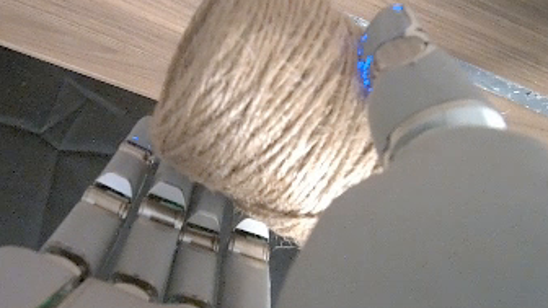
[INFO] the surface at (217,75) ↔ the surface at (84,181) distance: 0.447 metres.
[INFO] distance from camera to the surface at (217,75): 0.106 metres.
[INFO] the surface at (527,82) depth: 0.383 metres.
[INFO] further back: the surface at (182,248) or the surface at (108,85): The surface at (108,85).
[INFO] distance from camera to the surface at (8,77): 0.477 metres.
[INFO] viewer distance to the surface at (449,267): 0.054 metres.
